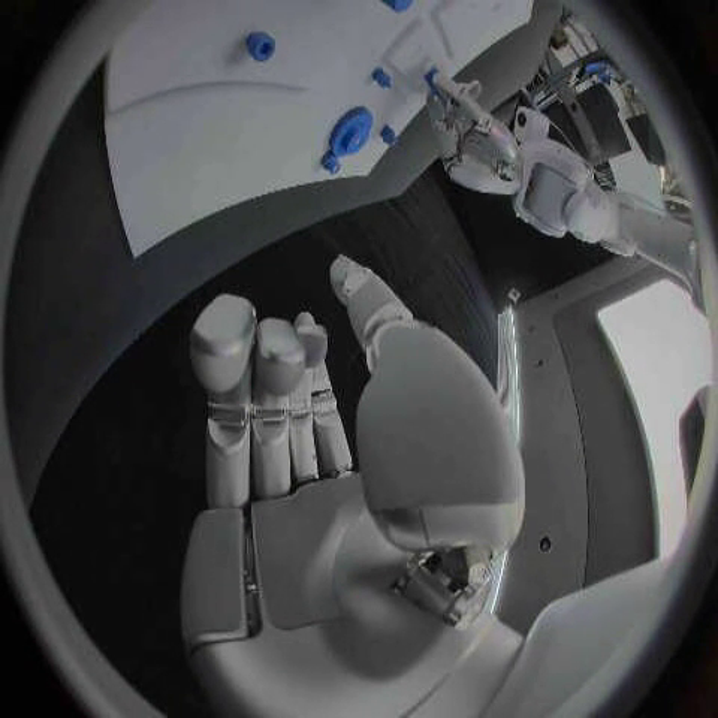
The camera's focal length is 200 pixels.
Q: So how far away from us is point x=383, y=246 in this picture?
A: 115.5 centimetres
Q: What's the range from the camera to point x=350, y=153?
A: 20.5 centimetres
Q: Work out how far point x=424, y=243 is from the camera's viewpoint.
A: 142.0 centimetres
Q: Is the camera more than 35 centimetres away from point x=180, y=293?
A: no
